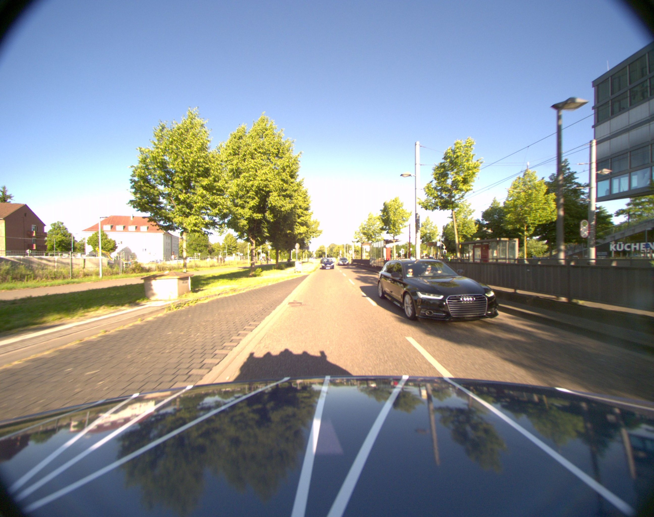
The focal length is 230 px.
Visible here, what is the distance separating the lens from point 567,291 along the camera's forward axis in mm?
4975

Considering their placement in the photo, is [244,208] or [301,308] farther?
[244,208]

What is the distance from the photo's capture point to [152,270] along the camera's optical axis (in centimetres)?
2203

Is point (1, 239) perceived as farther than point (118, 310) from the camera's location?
Yes

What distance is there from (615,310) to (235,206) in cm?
1952

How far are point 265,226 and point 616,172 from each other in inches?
1991

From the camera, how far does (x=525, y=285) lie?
607cm

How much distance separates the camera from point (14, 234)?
1778 inches

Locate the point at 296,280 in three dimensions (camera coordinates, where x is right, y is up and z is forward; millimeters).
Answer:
(-2261, -1405, 16410)

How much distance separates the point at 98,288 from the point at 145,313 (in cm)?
1037

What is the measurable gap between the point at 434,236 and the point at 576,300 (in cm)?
3532

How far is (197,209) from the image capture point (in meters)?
9.17

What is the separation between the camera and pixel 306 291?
38.1 ft

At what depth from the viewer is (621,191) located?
3307cm

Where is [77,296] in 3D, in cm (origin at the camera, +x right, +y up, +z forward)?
(-1063, -150, 975)

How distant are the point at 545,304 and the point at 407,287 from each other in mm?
3151

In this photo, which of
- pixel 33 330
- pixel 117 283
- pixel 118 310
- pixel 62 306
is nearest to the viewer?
pixel 33 330

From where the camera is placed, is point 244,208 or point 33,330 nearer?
point 33,330

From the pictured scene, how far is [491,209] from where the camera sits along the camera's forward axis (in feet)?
134

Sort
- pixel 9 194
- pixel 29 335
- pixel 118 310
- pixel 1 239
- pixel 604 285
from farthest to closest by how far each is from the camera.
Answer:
1. pixel 9 194
2. pixel 1 239
3. pixel 118 310
4. pixel 29 335
5. pixel 604 285

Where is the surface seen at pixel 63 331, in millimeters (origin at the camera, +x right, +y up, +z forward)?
(-5623, -1492, 4887)

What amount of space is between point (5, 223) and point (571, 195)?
300 ft

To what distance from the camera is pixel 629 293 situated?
13.0ft
